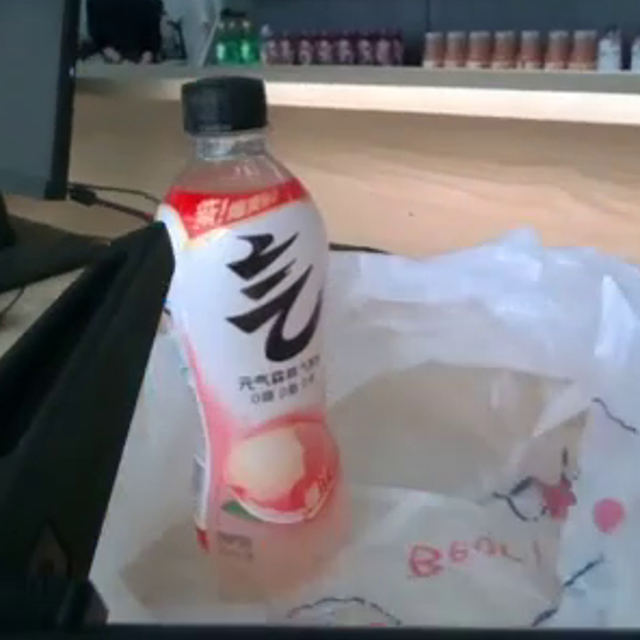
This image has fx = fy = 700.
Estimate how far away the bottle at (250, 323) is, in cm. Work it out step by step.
Physical span ≈ 19.6 cm
Edge pixels: (233, 76), (267, 563)
Span in the image = sqrt((267 - 233)^2 + (563 - 76)^2) = 488 px
Depth = focal length * physical span / span in the image = 700 * 19.6 / 488 = 28.1 cm
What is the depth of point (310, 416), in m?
0.288
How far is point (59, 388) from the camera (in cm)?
8.3
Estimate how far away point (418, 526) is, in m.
0.303
